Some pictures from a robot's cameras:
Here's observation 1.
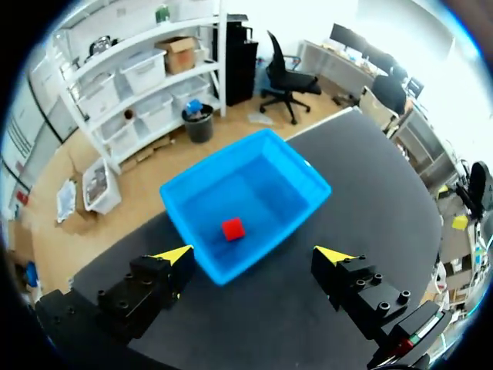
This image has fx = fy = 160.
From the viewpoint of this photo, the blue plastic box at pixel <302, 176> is twenty-nine centimetres away.
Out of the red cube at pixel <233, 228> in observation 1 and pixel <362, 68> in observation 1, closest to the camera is the red cube at pixel <233, 228> in observation 1.
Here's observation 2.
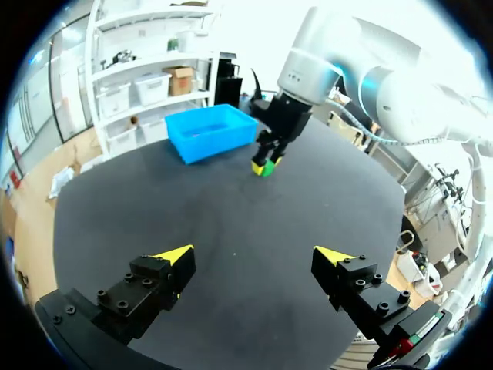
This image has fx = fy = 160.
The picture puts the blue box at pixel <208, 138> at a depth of thirty-six centimetres.
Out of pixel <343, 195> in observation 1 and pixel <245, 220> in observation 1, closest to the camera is pixel <245, 220> in observation 1.
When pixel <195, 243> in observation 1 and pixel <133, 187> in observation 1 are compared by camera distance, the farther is pixel <133, 187> in observation 1.
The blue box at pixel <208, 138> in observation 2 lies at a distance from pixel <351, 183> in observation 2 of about forty-four centimetres.
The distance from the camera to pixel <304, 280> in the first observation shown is twenty-four centimetres.
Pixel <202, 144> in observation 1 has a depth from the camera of one hundred twenty-eight centimetres.
